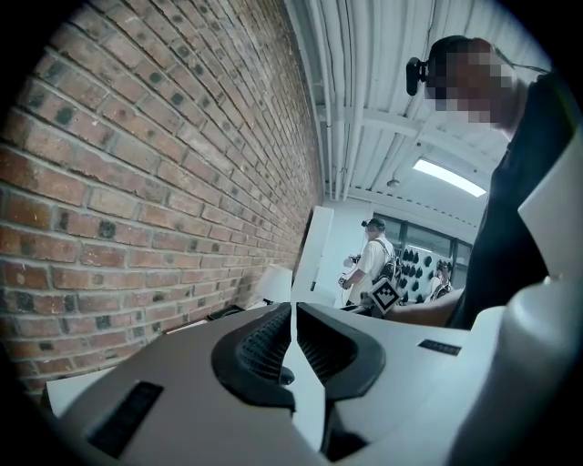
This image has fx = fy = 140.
* **depth reading for point 219,132:** 37 centimeters
* **point 393,297 depth (from camera):** 26 centimeters
* **real distance point 210,117 to point 399,228:** 405 centimeters
* **point 204,250 compared to point 168,248, nearer:** Point 168,248
* **depth of point 210,117:** 32 centimeters
* **dist point 168,248 to point 204,250:** 14 centimeters
* **dist point 219,132 to point 311,290:** 190 centimeters
* **depth of point 311,290:** 180 centimeters
